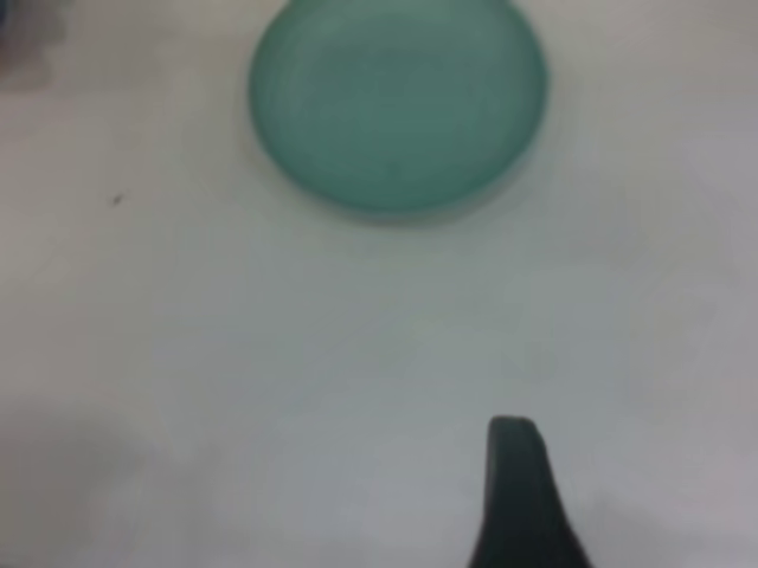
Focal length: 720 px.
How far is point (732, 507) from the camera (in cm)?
40.1
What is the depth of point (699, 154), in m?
0.470
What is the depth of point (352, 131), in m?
0.494
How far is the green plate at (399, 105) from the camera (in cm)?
48.2
